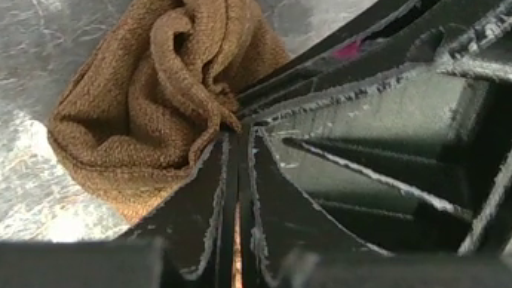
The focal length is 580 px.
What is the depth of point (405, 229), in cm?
14.9
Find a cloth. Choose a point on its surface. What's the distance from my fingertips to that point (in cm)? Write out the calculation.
Where the fingertips would meet: at (239, 142), depth ≈ 14.9 cm
Cloth: at (134, 122), depth ≈ 14.6 cm
Ahead = object depth - fingertip depth = 14.6 - 14.9 = -0.3 cm
Right of the fingertips ≈ -2.6 cm
Down from the fingertips ≈ -0.5 cm
Straight-line distance = √(ahead² + right² + down²) = √((-0.3)² + (-2.6)² + (-0.5)²) = 2.7 cm
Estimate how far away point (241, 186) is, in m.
0.107
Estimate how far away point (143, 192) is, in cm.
14.6
